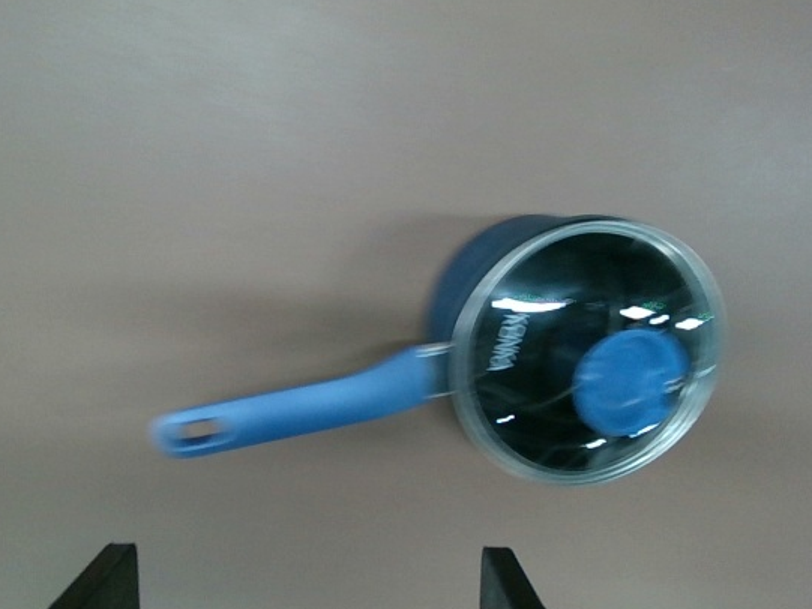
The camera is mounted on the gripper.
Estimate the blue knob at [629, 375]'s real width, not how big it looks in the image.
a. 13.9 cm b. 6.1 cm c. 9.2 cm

b.

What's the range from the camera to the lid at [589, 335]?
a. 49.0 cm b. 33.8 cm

b.

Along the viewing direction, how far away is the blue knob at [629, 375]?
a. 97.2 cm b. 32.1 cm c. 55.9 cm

b.

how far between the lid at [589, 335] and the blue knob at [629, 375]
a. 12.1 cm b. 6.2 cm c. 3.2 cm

c.

